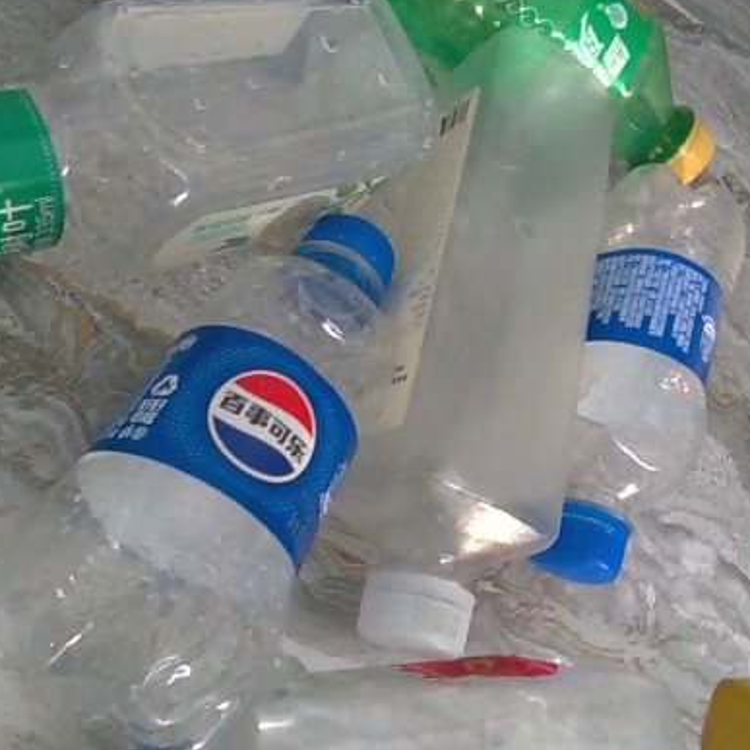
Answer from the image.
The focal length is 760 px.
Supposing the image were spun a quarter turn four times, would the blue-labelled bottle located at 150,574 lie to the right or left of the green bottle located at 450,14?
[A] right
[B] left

[B]

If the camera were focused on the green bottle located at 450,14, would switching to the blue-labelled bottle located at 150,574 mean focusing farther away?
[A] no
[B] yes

[A]

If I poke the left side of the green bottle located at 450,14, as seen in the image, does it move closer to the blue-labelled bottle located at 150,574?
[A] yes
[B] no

[B]

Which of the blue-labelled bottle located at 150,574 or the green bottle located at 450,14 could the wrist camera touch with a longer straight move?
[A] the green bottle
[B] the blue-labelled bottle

[A]

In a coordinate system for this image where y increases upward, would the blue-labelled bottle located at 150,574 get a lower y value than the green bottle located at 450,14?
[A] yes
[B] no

[A]

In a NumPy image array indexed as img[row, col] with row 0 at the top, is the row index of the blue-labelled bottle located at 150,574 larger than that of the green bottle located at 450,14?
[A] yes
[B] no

[A]

